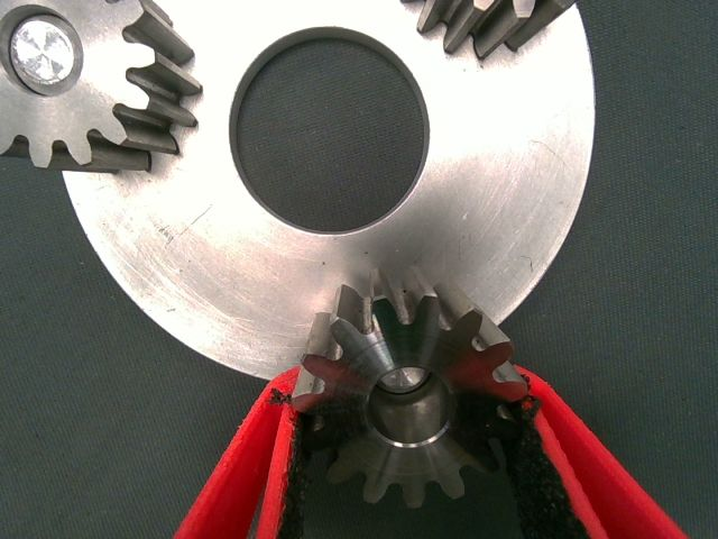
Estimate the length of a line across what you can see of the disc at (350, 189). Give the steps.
Physical size ≈ 13.7 cm
Opposite edges: (68, 189), (582, 189)
Apparent size = 582 - 68 = 514 px
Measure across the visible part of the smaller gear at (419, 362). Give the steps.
Physical size ≈ 4.1 cm
Opposite edges: (382, 497), (440, 287)
Apparent size = √((440 - 382)² + (497 - 287)²) = 218 px
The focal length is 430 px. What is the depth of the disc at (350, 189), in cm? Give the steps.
Distance = focal length · physical size / apparent size = 430 · 13.7 / 514 = 11.5 cm
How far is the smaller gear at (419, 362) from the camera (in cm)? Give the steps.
Distance = focal length · physical size / apparent size = 430 · 4.1 / 218 = 8.1 cm
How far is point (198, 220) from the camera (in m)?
0.114
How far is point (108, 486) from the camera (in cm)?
13.3
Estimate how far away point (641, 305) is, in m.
0.133
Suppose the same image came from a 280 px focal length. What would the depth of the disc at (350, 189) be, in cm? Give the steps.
Distance = focal length · physical size / apparent size = 280 · 13.7 / 514 = 7.5 cm
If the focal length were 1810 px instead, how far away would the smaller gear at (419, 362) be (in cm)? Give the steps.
Distance = focal length · physical size / apparent size = 1810 · 4.1 / 218 = 34.0 cm
